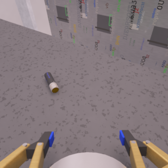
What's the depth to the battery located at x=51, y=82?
about 262 mm
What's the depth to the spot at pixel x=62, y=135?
about 203 mm
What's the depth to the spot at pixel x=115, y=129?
about 205 mm
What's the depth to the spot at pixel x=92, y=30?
about 759 mm
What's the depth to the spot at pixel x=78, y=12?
about 744 mm
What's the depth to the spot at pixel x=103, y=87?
about 267 mm
